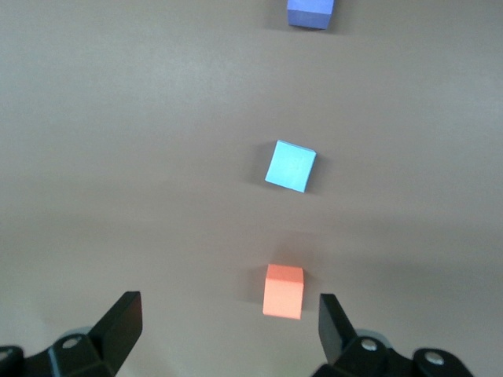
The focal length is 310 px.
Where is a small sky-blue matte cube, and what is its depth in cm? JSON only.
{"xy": [292, 161], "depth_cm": 45.4}
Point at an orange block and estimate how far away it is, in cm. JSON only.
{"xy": [284, 290], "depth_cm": 48.8}
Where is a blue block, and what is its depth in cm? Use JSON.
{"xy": [308, 13], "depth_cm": 41.3}
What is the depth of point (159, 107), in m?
0.513
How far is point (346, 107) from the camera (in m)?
0.478
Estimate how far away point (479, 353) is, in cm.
52.5
